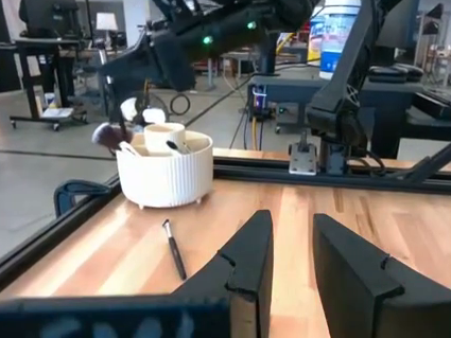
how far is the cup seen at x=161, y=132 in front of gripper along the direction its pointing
Something like 39.5 cm.
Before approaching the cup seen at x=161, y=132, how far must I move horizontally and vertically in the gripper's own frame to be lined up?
The gripper should go 16.4 cm left and 6.9 cm down.
